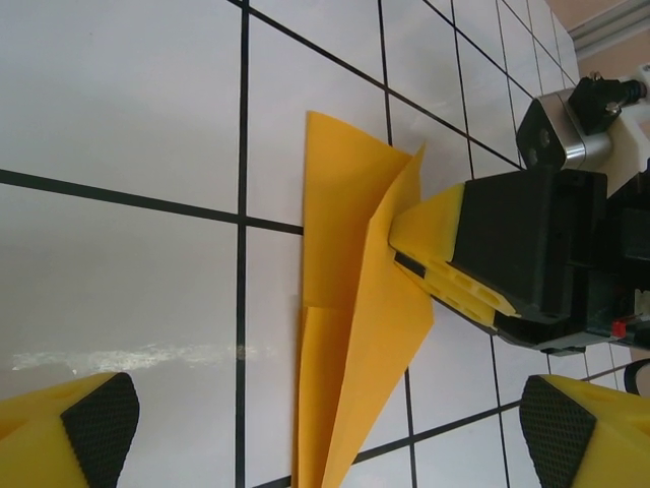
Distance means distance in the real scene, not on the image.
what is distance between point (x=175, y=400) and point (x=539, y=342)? approx. 0.157 m
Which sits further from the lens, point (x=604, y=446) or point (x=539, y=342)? point (x=539, y=342)
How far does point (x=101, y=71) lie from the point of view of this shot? approx. 0.133 m
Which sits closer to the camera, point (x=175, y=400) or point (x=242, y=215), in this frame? point (x=175, y=400)
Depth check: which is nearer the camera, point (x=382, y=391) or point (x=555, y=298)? point (x=555, y=298)
